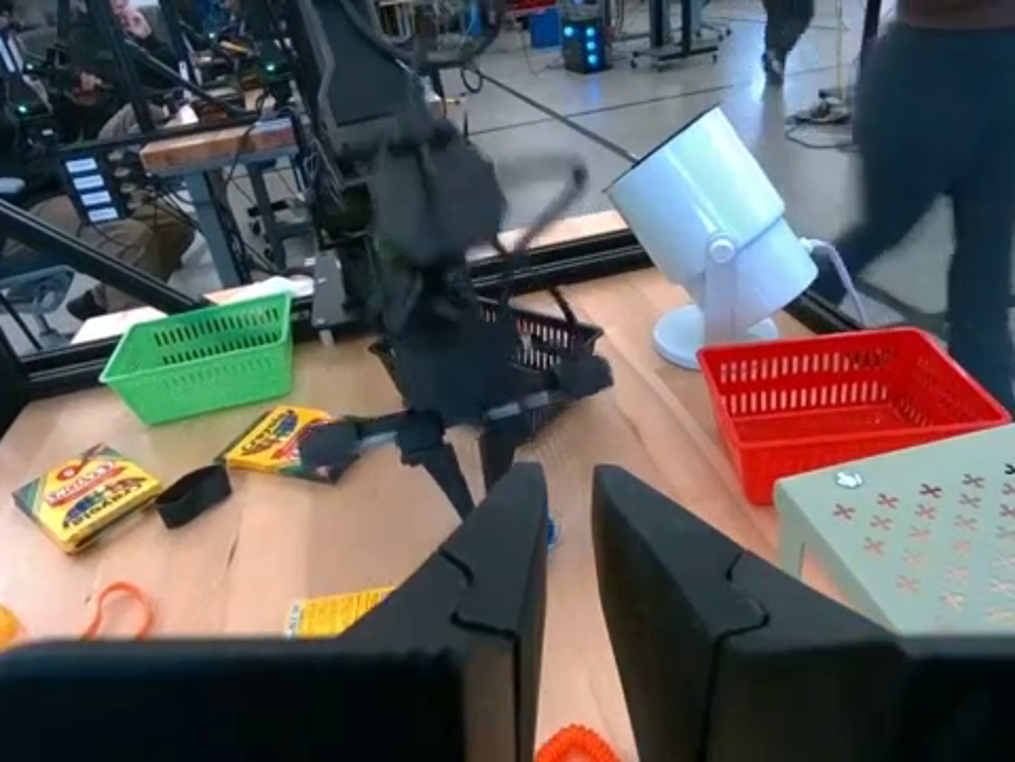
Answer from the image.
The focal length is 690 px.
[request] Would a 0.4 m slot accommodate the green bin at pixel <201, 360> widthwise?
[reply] Yes.
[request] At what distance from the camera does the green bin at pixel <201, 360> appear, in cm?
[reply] 56.6 cm.
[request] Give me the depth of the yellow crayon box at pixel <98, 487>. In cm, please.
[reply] 50.2 cm.
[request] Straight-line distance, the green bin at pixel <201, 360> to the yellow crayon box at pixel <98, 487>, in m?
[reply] 0.124 m.
